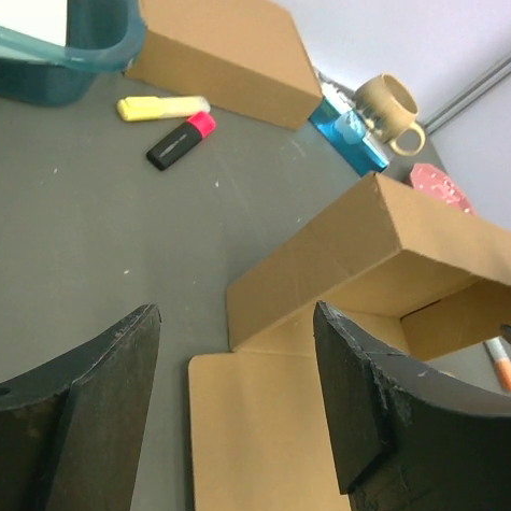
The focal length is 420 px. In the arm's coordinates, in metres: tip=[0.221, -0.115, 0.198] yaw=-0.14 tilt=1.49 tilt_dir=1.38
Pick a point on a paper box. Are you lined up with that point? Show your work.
Paper box: pixel (235, 53)
Going straight down, the gripper lands at: (88, 421)
Offset right in the image ≈ 0.065 m
Offset up in the image ≈ 0.405 m
Image right, in the arm's axes = (cos(yaw), sin(yaw)) = (cos(-0.14), sin(-0.14)) = (0.990, -0.140)
Image up, in the arm's axes = (-sin(yaw), cos(yaw)) = (0.140, 0.990)
Move = offset right * image right + offset up * image up = 0.065 * (0.990, -0.140) + 0.405 * (0.140, 0.990) = (0.121, 0.392) m
Goal = tip + move = (0.221, -0.115) + (0.121, 0.392) = (0.342, 0.277) m
Length of the move = sqrt(0.121^2 + 0.392^2) = 0.410 m
Lined up (within 0.02 m)? 0.410 >= 0.02, so no
